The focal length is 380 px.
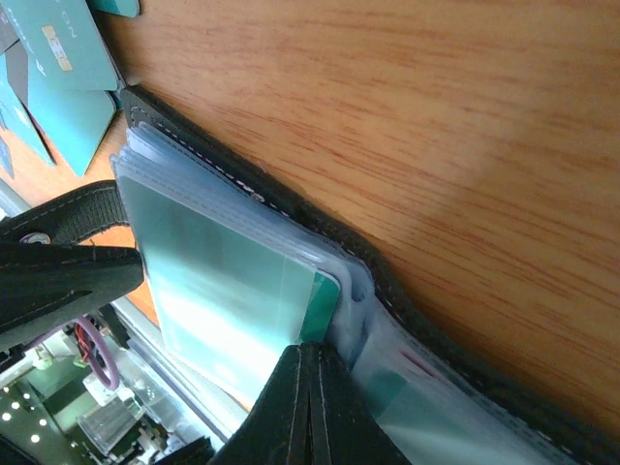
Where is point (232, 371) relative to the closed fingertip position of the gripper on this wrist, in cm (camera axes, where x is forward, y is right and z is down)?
(2.8, -2.5, 1.2)

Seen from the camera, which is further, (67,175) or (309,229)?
(67,175)

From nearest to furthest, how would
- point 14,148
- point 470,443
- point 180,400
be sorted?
point 470,443
point 14,148
point 180,400

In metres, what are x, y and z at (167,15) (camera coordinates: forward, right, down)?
(0.070, -0.026, -0.040)

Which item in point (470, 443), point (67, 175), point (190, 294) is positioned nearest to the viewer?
point (470, 443)

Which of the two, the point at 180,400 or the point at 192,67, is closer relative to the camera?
the point at 192,67

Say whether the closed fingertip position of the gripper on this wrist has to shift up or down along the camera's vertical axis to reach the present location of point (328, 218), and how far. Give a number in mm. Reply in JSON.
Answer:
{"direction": "up", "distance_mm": 36}

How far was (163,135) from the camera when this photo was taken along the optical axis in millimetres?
87

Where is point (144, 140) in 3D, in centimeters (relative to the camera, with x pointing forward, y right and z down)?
(8.6, -3.7, -2.0)

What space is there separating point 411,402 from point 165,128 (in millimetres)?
75

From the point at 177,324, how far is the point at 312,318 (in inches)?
2.41

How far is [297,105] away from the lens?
0.198 feet

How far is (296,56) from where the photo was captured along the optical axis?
5.5 cm

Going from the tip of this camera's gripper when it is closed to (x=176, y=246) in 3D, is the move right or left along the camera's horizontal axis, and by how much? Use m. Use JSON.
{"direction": "left", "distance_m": 0.032}

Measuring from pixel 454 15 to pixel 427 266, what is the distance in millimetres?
36

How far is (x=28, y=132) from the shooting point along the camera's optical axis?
18.8cm

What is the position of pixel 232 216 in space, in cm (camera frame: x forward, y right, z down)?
(7.5, -1.5, -0.3)

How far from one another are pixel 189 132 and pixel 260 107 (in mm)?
23

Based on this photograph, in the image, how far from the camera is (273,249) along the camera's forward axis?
74 millimetres

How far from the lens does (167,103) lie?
0.087m

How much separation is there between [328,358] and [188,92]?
6.3 centimetres

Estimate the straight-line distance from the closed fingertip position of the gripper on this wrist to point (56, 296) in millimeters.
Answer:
70

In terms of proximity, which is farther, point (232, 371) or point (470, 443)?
point (232, 371)

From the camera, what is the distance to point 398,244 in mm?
62

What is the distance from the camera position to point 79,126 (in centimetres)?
12.9

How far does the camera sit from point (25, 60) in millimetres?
128
